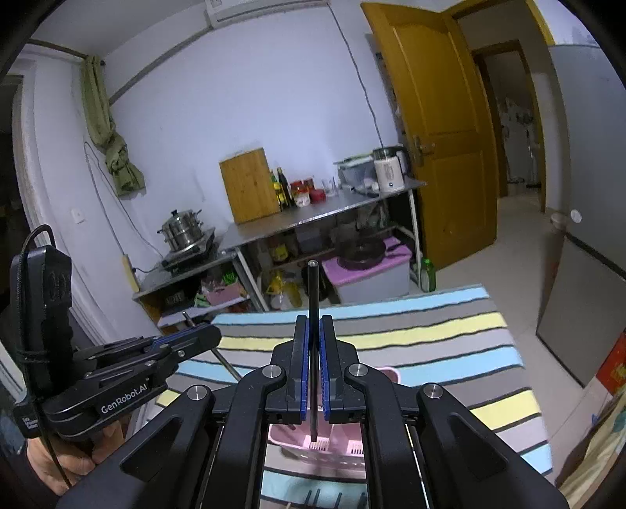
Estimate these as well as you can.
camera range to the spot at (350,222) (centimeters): 161
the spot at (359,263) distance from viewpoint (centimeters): 138
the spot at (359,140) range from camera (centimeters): 150
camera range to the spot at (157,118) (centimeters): 119
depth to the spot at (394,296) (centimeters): 149
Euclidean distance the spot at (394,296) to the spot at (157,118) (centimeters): 204
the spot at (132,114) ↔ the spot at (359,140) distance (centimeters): 168
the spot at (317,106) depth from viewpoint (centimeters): 136
